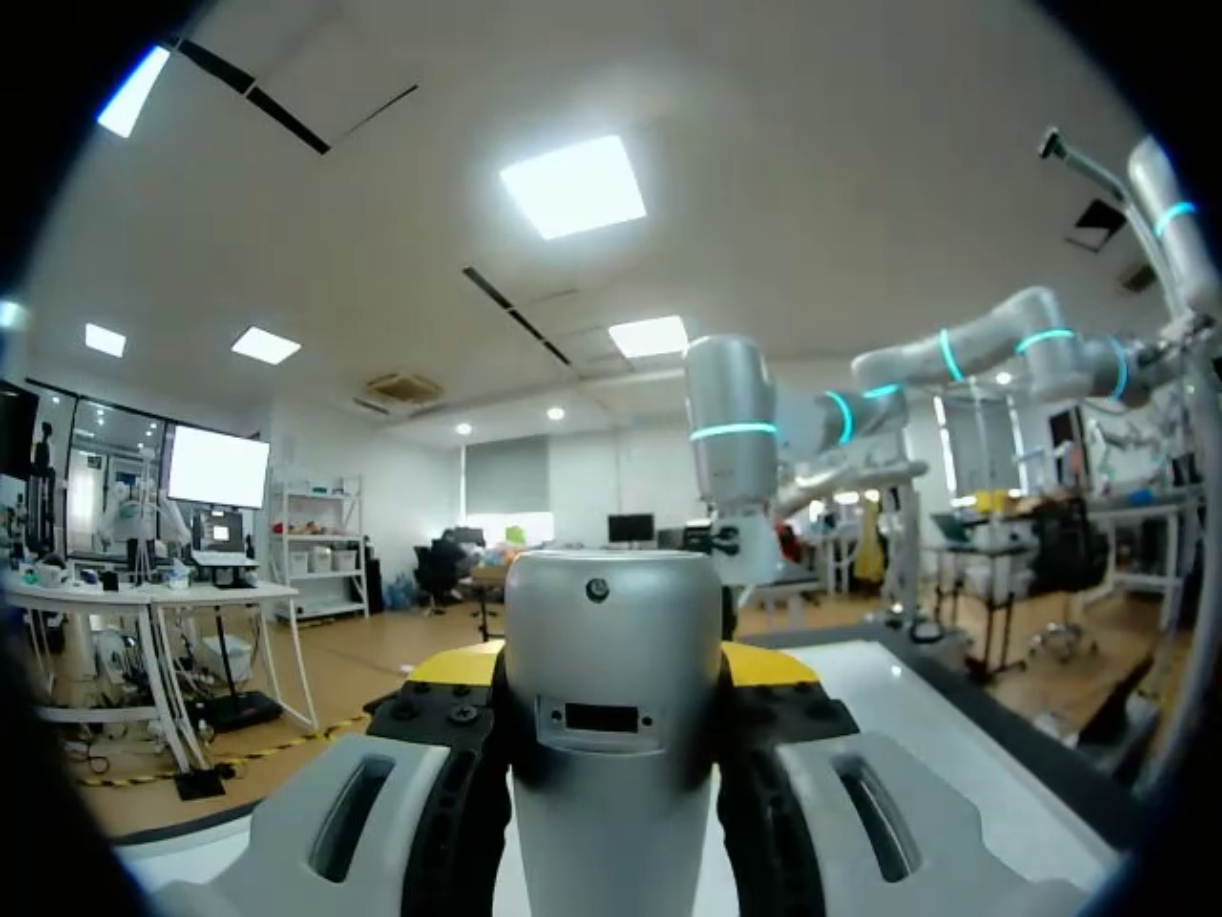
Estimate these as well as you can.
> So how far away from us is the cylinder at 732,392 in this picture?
16.7 inches
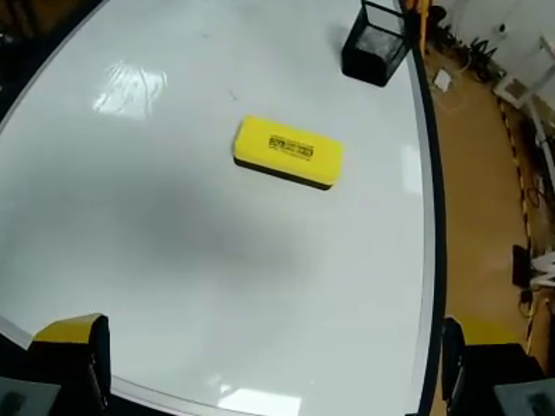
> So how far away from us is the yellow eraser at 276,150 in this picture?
11.6 inches
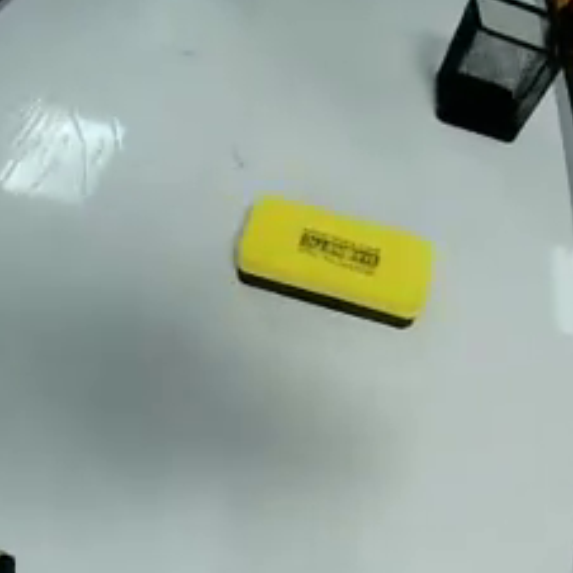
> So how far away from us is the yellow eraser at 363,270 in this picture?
11.6 inches
